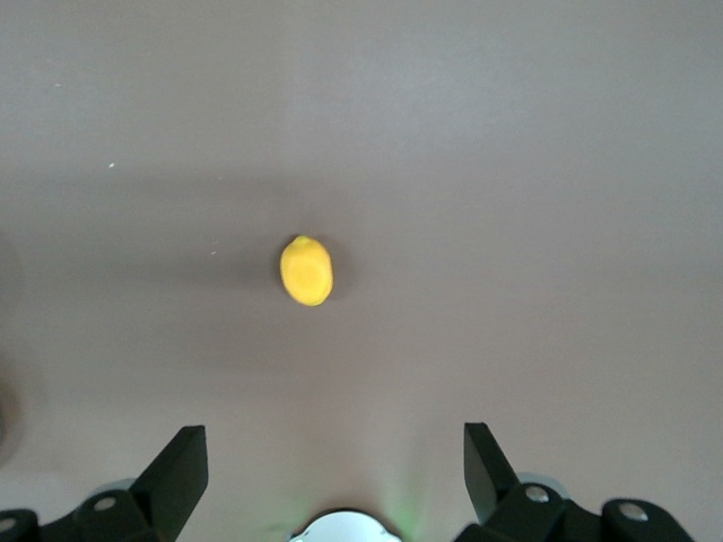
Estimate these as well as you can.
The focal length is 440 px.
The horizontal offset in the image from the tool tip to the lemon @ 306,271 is 6 centimetres to the left.
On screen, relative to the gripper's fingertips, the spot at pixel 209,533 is lower.
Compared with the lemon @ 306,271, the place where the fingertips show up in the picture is lower.
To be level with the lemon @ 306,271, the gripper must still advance 37 centimetres.
